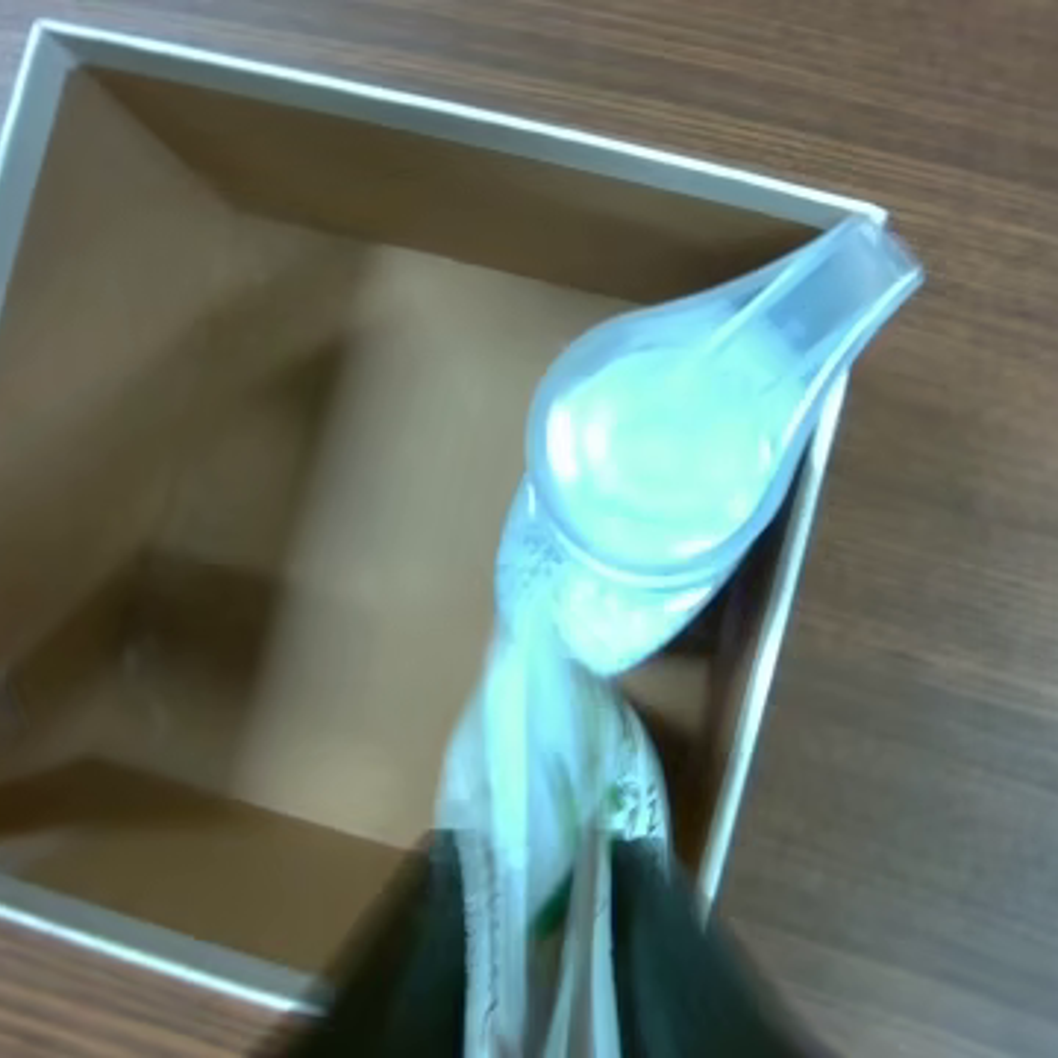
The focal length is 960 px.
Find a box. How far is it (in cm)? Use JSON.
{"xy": [298, 260], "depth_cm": 30.0}
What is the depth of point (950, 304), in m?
0.286
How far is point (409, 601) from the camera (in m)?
0.293
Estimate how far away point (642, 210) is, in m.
0.210
